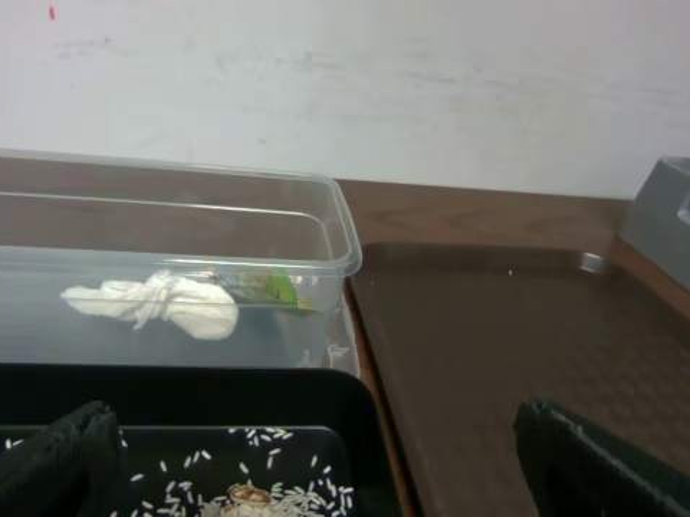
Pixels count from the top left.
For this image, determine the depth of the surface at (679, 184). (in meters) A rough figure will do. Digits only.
0.53
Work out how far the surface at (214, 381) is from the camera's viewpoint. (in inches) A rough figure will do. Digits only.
10
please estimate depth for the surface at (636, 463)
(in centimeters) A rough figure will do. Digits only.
7
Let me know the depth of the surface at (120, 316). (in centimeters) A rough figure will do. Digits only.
25
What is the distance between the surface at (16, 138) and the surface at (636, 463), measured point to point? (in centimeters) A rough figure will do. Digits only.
65
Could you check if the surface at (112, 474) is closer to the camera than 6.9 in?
Yes
